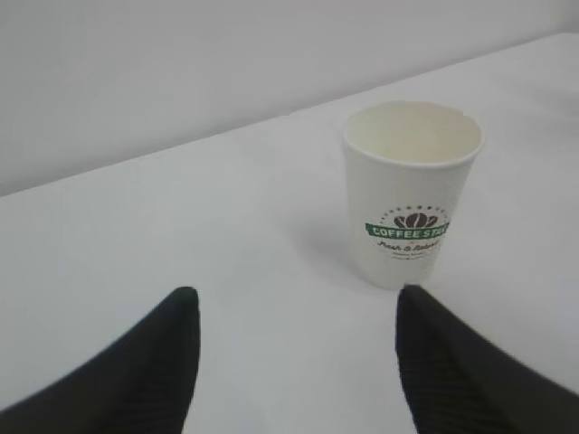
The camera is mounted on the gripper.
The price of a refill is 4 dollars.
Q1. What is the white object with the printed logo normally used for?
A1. Holding drinks

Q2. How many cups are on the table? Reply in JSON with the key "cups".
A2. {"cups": 1}

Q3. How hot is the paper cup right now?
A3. I can't tell the cup's temperature from a photo.

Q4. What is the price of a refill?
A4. A refill costs 4 dollars.

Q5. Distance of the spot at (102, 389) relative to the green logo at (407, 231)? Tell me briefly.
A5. Just about 23 centimetres.

